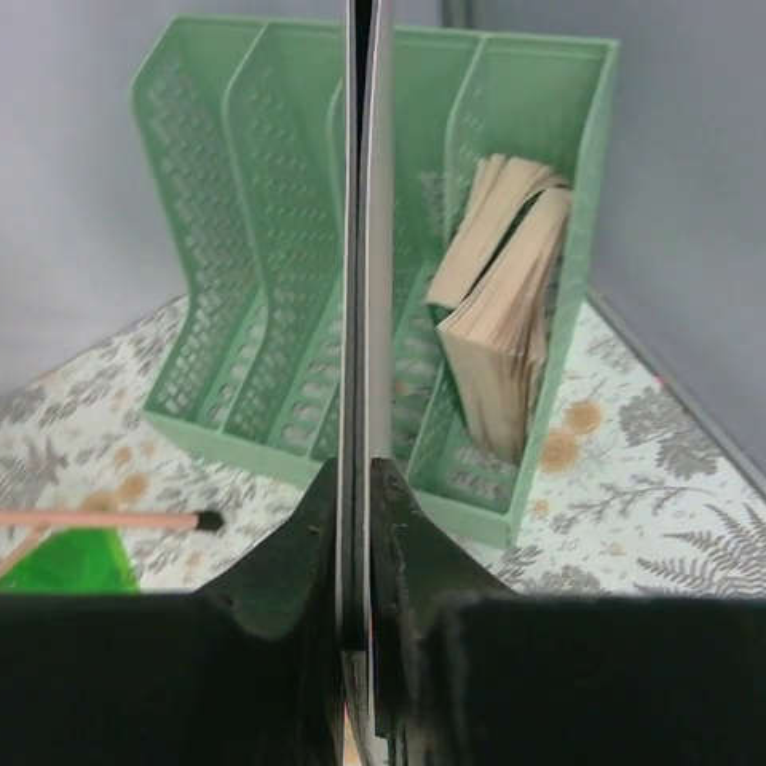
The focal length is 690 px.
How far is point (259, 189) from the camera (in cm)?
53.3
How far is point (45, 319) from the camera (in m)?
0.69
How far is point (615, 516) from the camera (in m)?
0.56
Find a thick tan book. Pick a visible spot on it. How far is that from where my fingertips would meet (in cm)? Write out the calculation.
Where the fingertips would meet: at (360, 476), depth ≈ 14.9 cm
Thick tan book: at (490, 334), depth ≈ 42.5 cm
Forward = object depth − fingertip depth = 42.5 − 14.9 = 27.6 cm
Right of the fingertips ≈ 7.9 cm
Down from the fingertips ≈ -5.3 cm
Distance = √(forward² + right² + down²) = √(27.6² + 7.9² + (-5.3)²) = 29.2 cm
